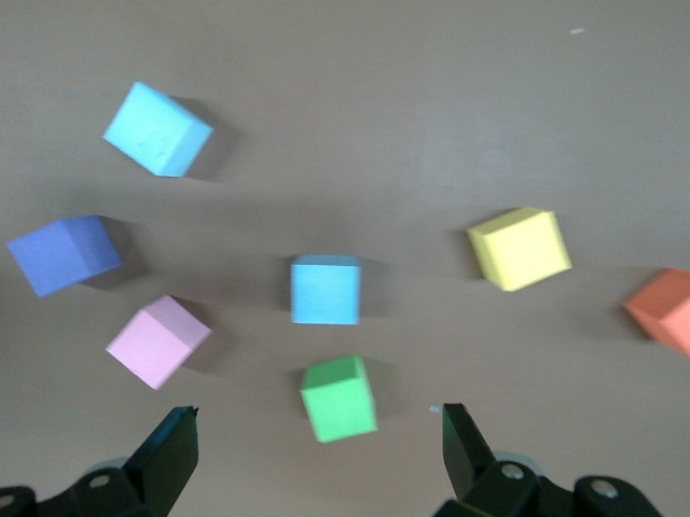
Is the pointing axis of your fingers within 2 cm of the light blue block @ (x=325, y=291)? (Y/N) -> Y.
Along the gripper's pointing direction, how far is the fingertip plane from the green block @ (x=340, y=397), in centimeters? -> 24.9 cm.
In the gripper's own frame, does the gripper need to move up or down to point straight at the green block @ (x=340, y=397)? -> Down.
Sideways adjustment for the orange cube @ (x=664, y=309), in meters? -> 0.334 m right.
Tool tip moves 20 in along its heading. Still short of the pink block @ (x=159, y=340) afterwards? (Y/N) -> N.
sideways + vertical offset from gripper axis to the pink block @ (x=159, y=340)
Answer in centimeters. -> 17.5 cm left, then 4.9 cm down.
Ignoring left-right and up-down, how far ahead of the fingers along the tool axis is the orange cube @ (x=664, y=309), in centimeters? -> 25.1 cm.
